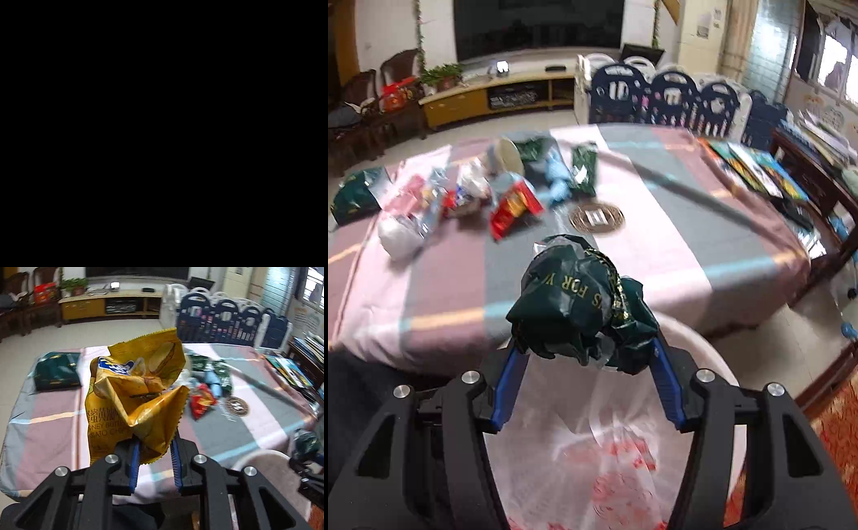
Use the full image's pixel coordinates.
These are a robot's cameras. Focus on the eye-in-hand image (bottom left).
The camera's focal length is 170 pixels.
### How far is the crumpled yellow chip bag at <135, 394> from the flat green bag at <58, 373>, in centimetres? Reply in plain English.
A straight line from the crumpled yellow chip bag at <135, 394> to the flat green bag at <58, 373> would be 41.1 cm long.

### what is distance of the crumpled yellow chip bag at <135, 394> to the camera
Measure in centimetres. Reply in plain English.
From the lens, the crumpled yellow chip bag at <135, 394> is about 9.8 cm away.

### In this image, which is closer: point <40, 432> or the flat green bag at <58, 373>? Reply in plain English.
Comparing point <40, 432> and the flat green bag at <58, 373>, the smaller distance from the camera belongs to point <40, 432>.

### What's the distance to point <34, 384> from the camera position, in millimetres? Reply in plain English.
In camera coordinates, point <34, 384> has a depth of 384 mm.

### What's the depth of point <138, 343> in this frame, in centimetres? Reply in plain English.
Point <138, 343> appears at a camera distance of 11.3 cm.

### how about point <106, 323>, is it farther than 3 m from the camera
No.

